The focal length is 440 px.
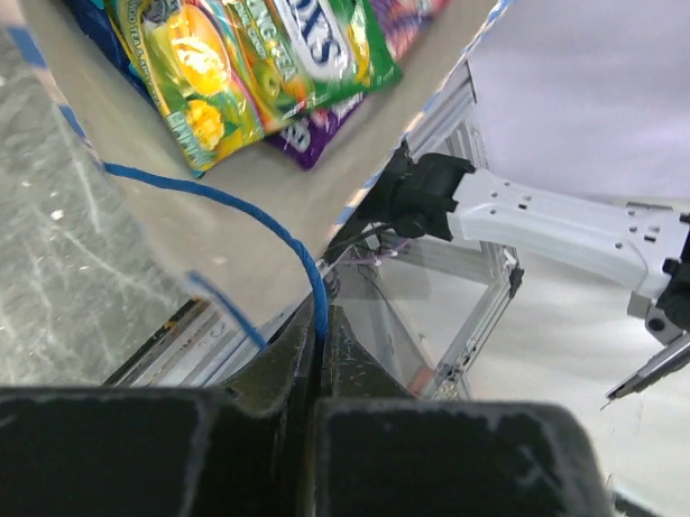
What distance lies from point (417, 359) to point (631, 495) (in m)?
1.795

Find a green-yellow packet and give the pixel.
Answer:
(246, 66)

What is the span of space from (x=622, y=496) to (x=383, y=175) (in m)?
2.424

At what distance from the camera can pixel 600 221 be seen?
0.402 metres

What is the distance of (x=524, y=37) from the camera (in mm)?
597

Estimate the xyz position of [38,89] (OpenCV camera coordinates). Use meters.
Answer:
(-0.215, -0.119, 0.304)

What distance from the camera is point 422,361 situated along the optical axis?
98.4 cm

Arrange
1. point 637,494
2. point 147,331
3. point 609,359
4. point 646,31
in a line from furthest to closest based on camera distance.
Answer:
point 637,494, point 609,359, point 646,31, point 147,331

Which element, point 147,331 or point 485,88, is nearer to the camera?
point 147,331

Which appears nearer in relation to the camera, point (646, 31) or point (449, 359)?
point (646, 31)

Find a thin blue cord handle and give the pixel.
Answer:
(291, 240)

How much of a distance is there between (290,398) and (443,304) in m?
1.222

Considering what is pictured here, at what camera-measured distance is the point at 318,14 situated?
0.900 feet

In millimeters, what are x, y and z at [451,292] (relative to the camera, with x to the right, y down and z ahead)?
(296, 94, 1222)

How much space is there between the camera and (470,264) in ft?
3.359

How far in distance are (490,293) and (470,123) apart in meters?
0.400

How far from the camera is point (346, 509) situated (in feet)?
0.094

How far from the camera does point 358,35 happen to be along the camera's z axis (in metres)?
0.283

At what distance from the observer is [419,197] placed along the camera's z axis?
452 mm
